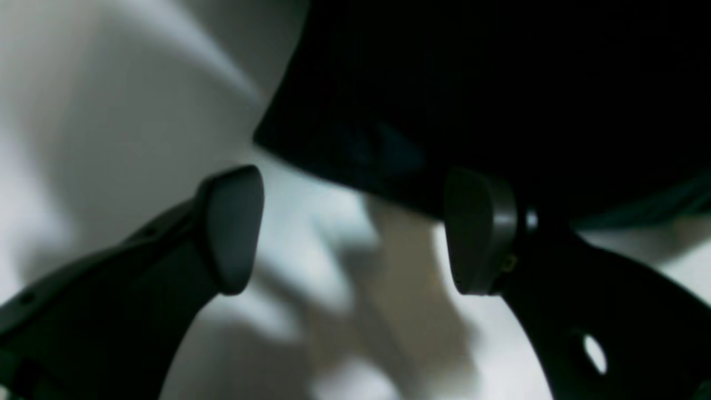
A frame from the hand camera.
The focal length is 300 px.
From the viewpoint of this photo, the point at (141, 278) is 2.4 inches away.
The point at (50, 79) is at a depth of 4.8 inches.
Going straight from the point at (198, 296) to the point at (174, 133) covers 3.1 inches.
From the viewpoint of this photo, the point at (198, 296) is 3.1 inches away.
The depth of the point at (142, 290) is 2.5 inches.
